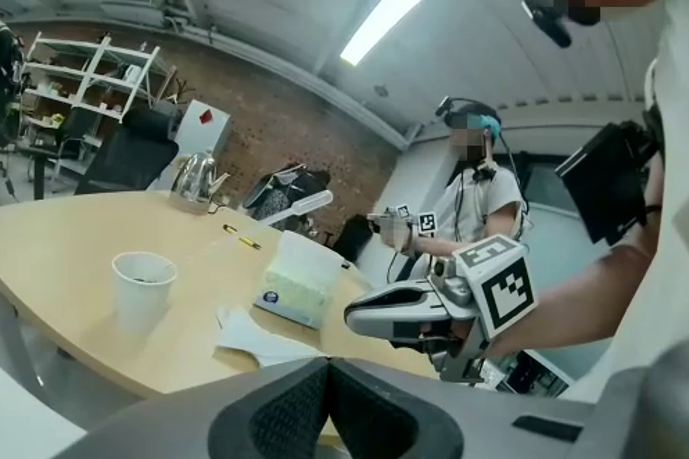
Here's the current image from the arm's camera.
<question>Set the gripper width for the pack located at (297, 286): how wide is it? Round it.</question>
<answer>A gripper closing on the pack located at (297, 286) needs an opening of about 0.12 metres.</answer>
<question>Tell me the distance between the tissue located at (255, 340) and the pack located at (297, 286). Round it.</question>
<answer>The real-world distance between the tissue located at (255, 340) and the pack located at (297, 286) is approximately 0.13 metres.</answer>
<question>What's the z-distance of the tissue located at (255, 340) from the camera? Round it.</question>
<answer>In this image, the depth of the tissue located at (255, 340) is roughly 0.28 metres.</answer>
